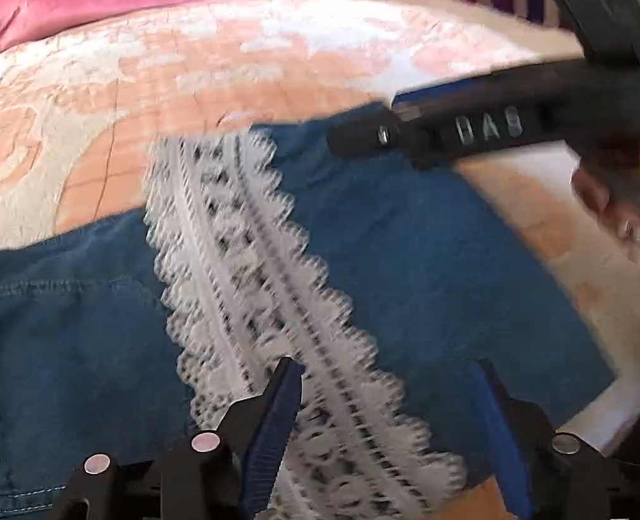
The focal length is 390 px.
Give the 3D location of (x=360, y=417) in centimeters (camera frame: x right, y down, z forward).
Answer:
(1.3, 5.6, 12.8)

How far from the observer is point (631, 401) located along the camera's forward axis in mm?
152

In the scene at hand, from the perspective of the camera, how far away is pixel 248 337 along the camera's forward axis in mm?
141

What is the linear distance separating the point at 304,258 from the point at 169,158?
3.45 inches

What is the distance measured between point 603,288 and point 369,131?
0.170 meters

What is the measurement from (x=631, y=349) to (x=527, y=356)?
0.089 m

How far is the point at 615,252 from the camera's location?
20.7cm

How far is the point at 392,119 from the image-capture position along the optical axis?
0.142 m

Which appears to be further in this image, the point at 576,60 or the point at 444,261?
the point at 444,261

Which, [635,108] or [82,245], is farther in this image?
[82,245]

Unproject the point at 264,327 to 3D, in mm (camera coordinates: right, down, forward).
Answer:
(-22, 26, 145)

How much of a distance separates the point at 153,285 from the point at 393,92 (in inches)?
11.12

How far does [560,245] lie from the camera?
207mm

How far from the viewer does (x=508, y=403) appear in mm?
85

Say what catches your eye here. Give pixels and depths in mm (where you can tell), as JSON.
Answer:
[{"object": "blue pants", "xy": [75, 349], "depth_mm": 133}, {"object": "bed blanket", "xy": [94, 110], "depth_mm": 298}, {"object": "stitched back pocket", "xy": [12, 393]}]

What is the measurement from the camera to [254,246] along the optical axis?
0.541 feet

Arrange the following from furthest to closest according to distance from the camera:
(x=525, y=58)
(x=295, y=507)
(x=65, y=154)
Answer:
(x=525, y=58) → (x=65, y=154) → (x=295, y=507)

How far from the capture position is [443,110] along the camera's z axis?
0.389 ft
